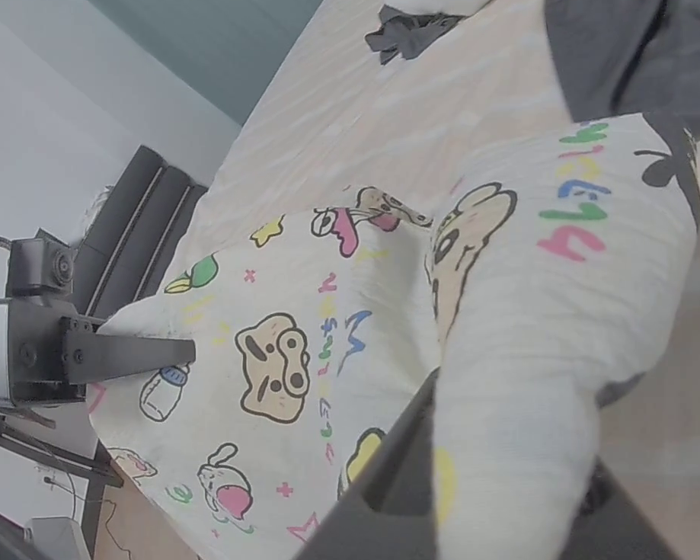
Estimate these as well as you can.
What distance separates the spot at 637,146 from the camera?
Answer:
7.0cm
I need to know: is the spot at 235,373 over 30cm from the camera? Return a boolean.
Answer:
false
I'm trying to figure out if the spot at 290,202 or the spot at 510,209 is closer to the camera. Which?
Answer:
the spot at 510,209
